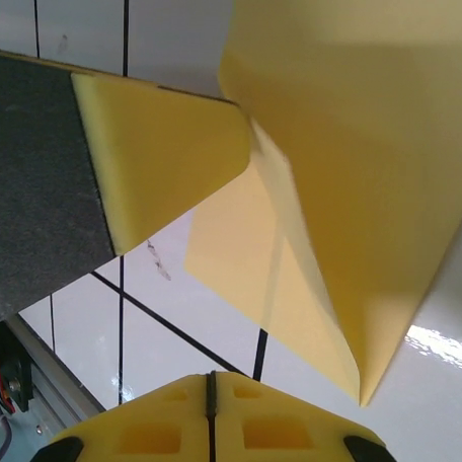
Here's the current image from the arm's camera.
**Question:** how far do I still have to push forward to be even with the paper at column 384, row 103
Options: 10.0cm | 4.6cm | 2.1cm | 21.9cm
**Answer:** 4.6cm

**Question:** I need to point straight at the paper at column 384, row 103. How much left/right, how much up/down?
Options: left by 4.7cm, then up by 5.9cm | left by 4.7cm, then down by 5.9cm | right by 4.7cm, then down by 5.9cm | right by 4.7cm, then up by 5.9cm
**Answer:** right by 4.7cm, then up by 5.9cm

